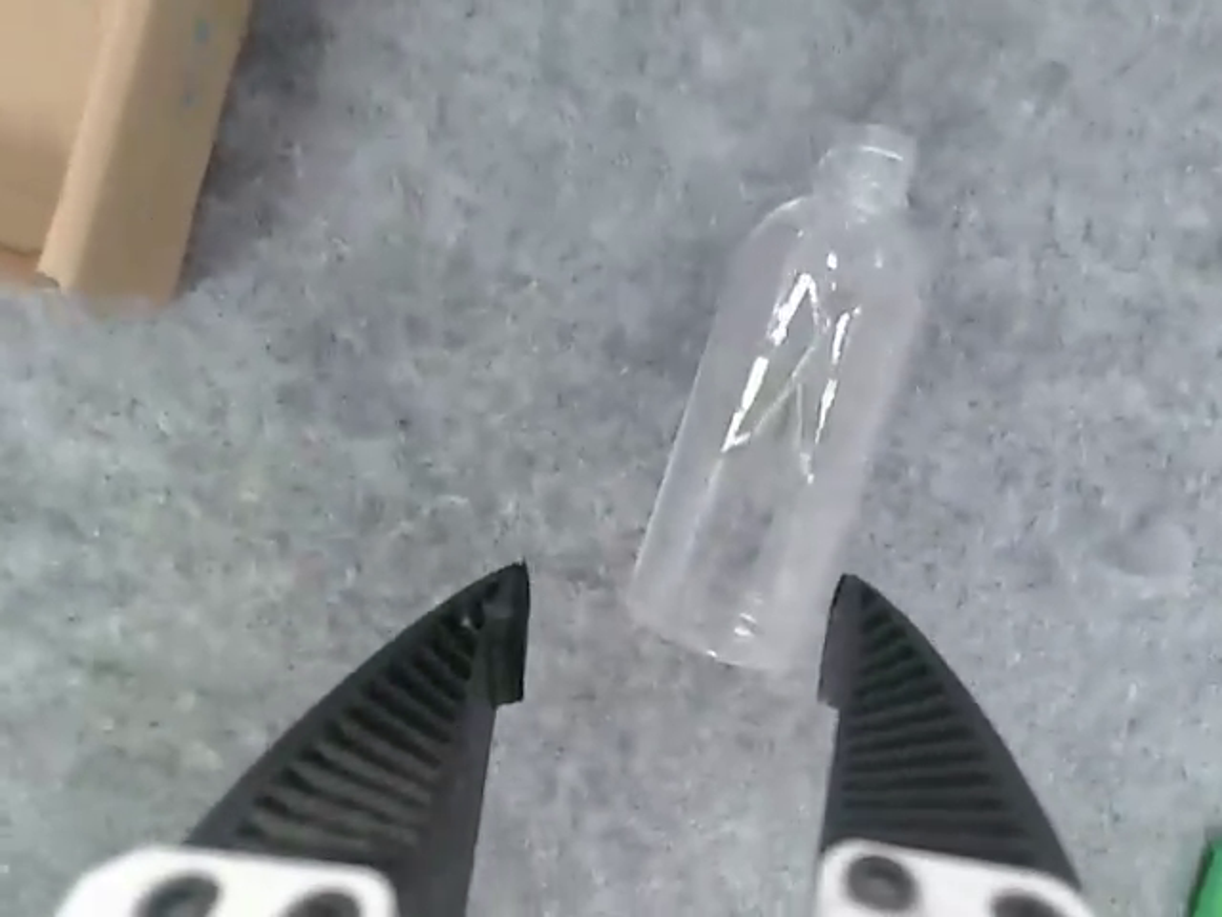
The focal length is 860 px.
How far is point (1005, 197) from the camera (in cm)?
21.9
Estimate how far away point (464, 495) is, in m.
0.20
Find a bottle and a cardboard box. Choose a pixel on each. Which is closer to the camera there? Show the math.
Bottle: at (816, 323), depth ≈ 21.2 cm
Cardboard box: at (111, 85), depth ≈ 12.7 cm
Comparison: 12.7 < 21.2
Closer: cardboard box
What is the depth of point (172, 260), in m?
0.17
